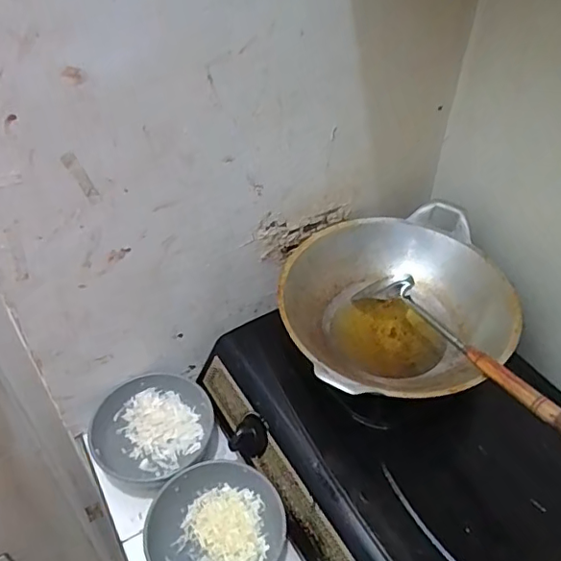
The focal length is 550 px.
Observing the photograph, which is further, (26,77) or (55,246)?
(55,246)

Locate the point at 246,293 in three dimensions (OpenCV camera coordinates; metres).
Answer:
(-0.050, 0.019, 0.795)

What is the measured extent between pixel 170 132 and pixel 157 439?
1.419ft

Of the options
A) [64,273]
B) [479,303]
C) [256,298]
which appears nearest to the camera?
[64,273]

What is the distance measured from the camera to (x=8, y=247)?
1.836 feet

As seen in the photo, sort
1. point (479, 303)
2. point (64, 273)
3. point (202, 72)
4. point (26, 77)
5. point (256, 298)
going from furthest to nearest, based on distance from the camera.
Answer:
point (256, 298), point (479, 303), point (64, 273), point (202, 72), point (26, 77)

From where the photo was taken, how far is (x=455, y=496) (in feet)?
2.256

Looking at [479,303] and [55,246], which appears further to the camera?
[479,303]

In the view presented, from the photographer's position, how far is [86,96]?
0.509 m

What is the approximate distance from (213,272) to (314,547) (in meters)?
0.356

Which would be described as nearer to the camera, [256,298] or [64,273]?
[64,273]

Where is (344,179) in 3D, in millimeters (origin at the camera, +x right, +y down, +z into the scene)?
(87, -139, 748)

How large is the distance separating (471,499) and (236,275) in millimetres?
416

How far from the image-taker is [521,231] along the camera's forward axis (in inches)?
30.17

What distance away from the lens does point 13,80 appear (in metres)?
0.469

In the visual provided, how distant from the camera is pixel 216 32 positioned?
53.2 cm

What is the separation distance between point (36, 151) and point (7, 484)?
0.657 meters

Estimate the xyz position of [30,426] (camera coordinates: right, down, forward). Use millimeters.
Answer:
(-390, 227, 851)

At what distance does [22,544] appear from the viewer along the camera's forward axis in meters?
1.049

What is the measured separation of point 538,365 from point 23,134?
0.699m

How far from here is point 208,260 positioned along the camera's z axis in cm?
71.0

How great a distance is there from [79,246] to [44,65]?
0.640 ft

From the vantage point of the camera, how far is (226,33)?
1.760 feet
